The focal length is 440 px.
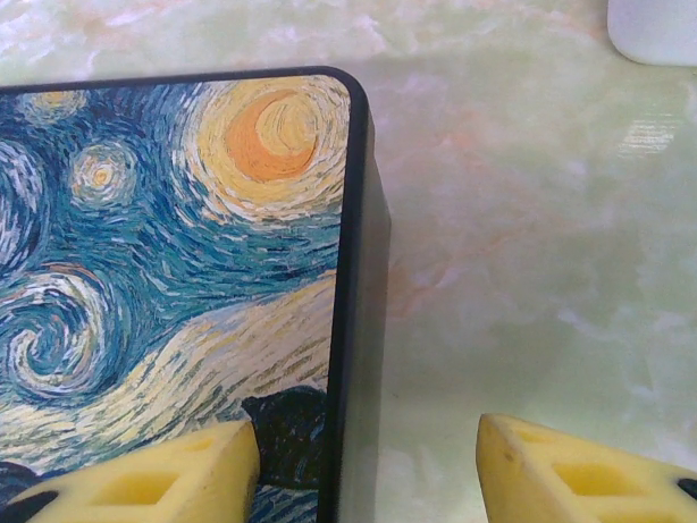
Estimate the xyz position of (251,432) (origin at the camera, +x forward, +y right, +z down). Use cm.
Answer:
(9.1, -2.0, 3.5)

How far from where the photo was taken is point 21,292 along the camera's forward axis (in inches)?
4.59

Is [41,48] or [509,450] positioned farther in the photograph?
[41,48]

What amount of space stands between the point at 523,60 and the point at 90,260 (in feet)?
0.64

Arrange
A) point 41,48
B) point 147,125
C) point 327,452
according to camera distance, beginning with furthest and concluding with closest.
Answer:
1. point 41,48
2. point 147,125
3. point 327,452

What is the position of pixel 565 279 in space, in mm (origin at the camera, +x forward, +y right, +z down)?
(172, 86, 7)

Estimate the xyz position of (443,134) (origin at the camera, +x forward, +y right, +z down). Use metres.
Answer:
(0.199, 0.043, -0.057)

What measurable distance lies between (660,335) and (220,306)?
0.517ft

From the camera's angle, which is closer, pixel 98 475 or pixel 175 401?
pixel 98 475

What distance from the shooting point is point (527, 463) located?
2.69 inches

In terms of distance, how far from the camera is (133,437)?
0.329 ft

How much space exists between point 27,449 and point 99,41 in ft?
0.79

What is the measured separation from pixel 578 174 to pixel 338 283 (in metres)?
0.14

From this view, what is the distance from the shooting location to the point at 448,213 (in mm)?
189

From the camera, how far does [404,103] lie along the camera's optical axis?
20.7 cm

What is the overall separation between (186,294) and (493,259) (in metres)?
0.12

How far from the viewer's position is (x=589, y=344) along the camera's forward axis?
0.16 m

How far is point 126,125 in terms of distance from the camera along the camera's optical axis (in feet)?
0.41

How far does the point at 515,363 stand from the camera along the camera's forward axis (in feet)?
0.55

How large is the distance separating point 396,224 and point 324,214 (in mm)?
91

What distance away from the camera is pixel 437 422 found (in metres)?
0.17

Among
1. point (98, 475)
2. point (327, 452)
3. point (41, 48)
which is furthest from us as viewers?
point (41, 48)

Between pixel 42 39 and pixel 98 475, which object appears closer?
pixel 98 475
